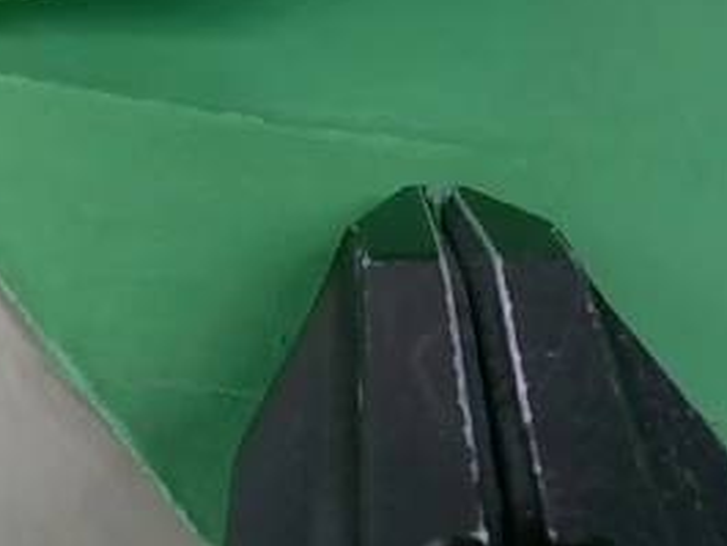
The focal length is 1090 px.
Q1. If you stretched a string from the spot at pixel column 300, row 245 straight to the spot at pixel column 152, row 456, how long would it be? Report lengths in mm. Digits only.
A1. 22

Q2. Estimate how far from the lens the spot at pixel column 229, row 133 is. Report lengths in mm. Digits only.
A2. 99

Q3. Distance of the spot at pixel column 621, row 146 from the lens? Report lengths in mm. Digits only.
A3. 110

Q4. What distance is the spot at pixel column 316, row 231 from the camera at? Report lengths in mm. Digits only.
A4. 96

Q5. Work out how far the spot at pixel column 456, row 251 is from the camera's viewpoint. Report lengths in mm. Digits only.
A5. 78

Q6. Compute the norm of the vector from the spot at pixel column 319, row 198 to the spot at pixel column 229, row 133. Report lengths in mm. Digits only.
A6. 11

